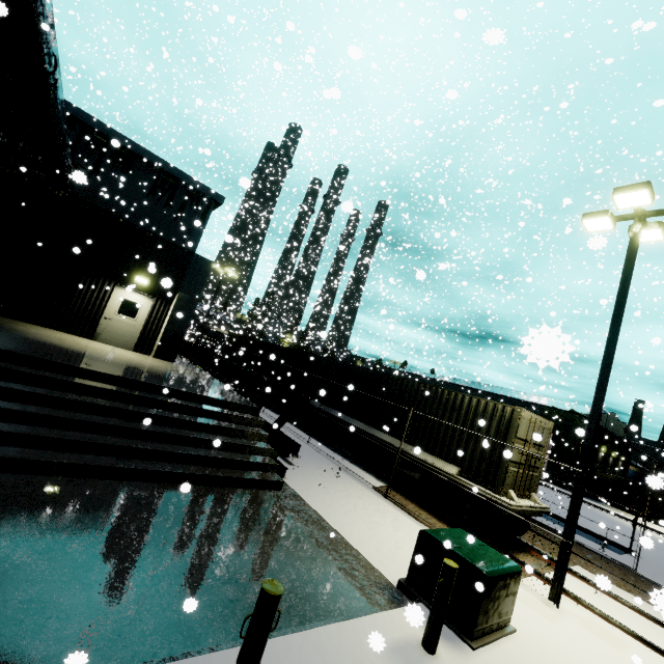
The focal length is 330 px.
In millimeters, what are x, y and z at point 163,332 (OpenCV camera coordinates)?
(-7494, 23, 14758)

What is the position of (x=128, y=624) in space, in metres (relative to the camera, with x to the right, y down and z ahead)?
(-2.20, 3.15, 3.58)

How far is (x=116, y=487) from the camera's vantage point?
6.19 metres

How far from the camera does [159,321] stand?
1480 cm

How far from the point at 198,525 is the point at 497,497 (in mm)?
8047

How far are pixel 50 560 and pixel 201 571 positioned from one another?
6.03ft

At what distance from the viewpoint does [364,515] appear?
30.2 feet

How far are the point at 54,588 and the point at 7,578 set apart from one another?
0.49 meters

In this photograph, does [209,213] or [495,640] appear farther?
[209,213]

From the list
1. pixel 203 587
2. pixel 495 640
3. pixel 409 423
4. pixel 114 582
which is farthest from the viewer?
pixel 409 423

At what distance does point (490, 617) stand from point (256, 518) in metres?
4.41

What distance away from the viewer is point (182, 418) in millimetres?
8539

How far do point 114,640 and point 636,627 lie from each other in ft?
35.4

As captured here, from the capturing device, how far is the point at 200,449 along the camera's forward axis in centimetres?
823

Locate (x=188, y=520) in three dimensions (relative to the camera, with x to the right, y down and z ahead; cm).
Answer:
(-256, 335, 591)

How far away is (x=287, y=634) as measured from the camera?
164 inches

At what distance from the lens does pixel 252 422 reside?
10227 millimetres

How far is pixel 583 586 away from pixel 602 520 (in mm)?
20525

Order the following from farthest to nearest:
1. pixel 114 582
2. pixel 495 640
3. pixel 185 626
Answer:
pixel 495 640 > pixel 114 582 > pixel 185 626

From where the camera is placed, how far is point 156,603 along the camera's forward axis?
396cm

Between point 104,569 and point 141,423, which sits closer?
point 104,569

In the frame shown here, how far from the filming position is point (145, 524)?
5.38 m

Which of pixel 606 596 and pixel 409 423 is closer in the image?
pixel 606 596
